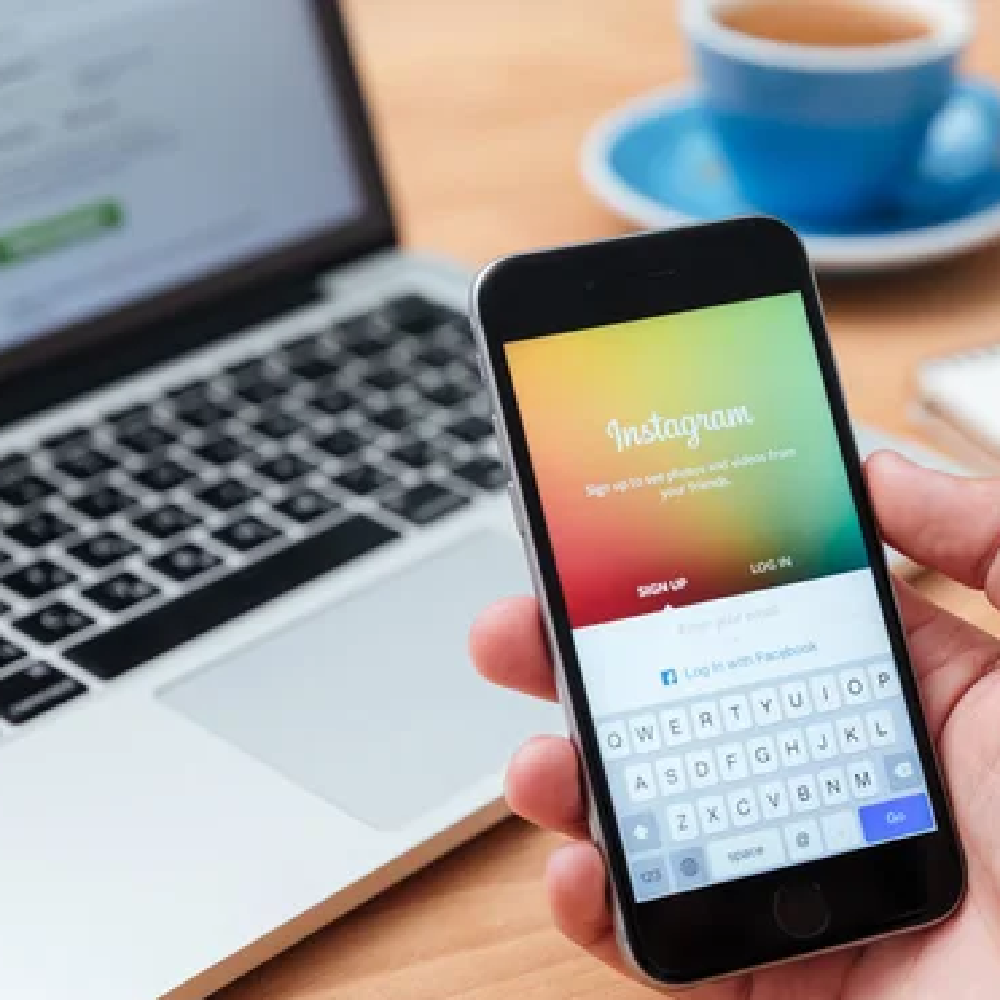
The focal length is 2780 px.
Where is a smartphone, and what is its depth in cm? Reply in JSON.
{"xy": [716, 600], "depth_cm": 55.0}
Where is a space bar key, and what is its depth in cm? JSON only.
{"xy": [227, 598], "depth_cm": 63.4}
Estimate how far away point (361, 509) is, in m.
0.67
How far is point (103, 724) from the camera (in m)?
0.59
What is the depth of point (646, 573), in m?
0.55
